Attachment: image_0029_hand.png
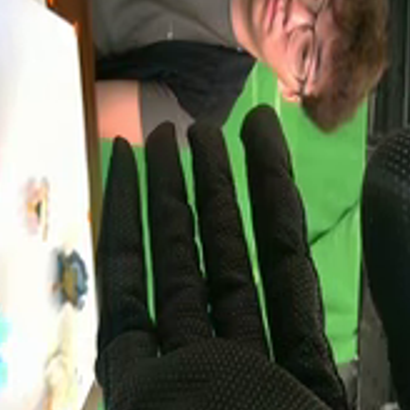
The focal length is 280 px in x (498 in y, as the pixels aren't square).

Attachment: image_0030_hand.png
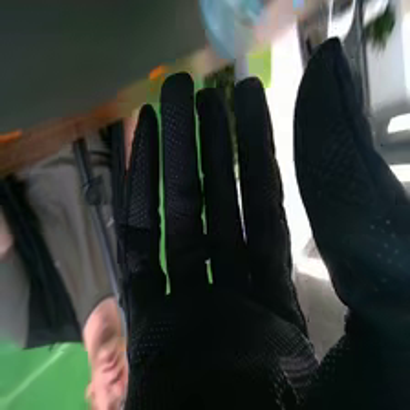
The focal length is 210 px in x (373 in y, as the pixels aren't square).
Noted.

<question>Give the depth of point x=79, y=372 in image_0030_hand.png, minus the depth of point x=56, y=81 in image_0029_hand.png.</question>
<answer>0.8 m.</answer>
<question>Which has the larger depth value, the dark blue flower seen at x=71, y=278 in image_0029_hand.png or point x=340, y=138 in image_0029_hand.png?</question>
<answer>Point x=340, y=138 in image_0029_hand.png.</answer>
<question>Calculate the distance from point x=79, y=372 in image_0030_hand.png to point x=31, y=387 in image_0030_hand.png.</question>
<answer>0.2 m.</answer>
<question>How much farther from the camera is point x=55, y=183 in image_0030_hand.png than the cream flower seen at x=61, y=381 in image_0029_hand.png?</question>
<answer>0.3 m.</answer>
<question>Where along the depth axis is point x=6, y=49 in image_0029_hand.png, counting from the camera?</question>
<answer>0.3 m.</answer>
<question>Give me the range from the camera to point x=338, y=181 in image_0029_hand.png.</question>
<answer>1.5 m.</answer>
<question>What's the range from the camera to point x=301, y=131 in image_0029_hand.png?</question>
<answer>1.5 m.</answer>
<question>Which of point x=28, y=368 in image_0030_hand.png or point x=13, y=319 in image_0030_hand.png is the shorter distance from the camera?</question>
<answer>Point x=13, y=319 in image_0030_hand.png.</answer>
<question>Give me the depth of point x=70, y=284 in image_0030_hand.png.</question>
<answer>0.7 m.</answer>
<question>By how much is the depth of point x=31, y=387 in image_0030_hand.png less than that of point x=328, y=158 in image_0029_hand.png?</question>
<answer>0.4 m.</answer>
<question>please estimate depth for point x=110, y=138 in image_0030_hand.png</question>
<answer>0.7 m.</answer>
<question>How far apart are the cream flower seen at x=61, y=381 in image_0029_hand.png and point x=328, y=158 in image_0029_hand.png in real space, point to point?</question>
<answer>1.4 m.</answer>
